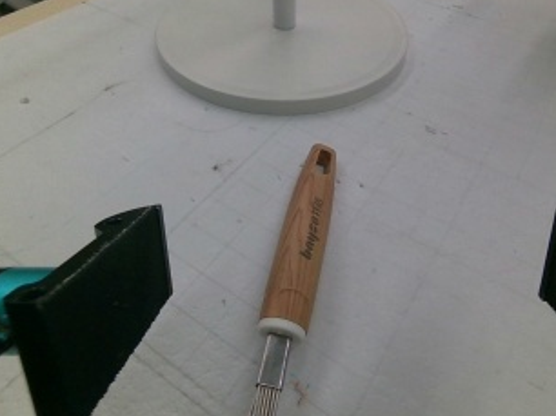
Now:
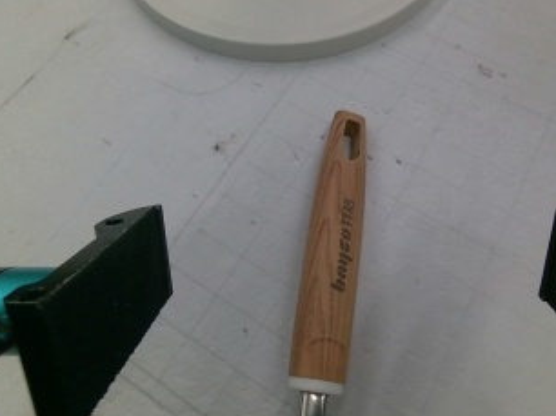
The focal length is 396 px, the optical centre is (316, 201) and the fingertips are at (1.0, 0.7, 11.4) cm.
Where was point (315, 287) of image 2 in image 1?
[286, 254]
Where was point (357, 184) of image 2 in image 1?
[326, 190]
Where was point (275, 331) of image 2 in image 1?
[249, 303]
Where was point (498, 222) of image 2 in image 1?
[441, 231]
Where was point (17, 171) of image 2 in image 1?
[46, 174]
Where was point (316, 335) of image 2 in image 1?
[284, 286]
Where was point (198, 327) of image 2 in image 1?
[182, 297]
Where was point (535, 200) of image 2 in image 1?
[470, 217]
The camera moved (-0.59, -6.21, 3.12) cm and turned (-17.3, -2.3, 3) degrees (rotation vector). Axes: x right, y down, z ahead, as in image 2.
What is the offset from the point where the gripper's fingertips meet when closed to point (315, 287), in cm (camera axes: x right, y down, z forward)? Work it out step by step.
Same point in image 1: (286, 254)
Lens distortion: small
With the camera's turn undone = (286, 254) rotated by (17.3, 2.3, -3) degrees = (302, 135)
Shift in y = 135 - 287 = -152 px
Pixels from centre = 135 - 201 = -66 px
Depth = (focal length * move down - pixels from centre * move ahead) / shift = (396 * (-6.21) - (-66) * 3.12) / (-152) = (-2459.16 - (-205.92)) / (-152) = -2253.24 / (-152) = 14.8 cm
Right of the camera = (x - centre x) * depth / focal length = (315 - 316) * 14.8 / 396 = 0.0 cm
Down from the camera = (y - centre y) * depth / focal length = (287 - 201) * 14.8 / 396 = 3.2 cm
Offset = (right, down, depth) - fingertips = (0.0, 3.2, 14.8) - (1.0, 0.7, 11.4) = (-1.0, 2.5, 3.4) cm
Between the fingers? no
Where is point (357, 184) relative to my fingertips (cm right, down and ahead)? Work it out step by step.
Same point in image 1: (326, 190)
Lens distortion: small
With the camera's turn undone = (326, 190) rotated by (17.3, 2.3, -3) degrees = (339, 64)
Shift in y = 64 - 184 = -120 px
Pixels from centre = 64 - 201 = -137 px
Depth = (focal length * move down - pixels from centre * move ahead) / shift = (396 * (-6.21) - (-137) * 3.12) / (-120) = (-2459.16 - (-427.44)) / (-120) = -2031.72 / (-120) = 16.9 cm
Right of the camera = (x - centre x) * depth / focal length = (357 - 316) * 16.9 / 396 = 1.7 cm
Down from the camera = (y - centre y) * depth / focal length = (184 - 201) * 16.9 / 396 = -0.7 cm
Offset = (right, down, depth) - fingertips = (1.7, -0.7, 16.9) - (1.0, 0.7, 11.4) = (0.7, -1.4, 5.5) cm
Between the fingers? no
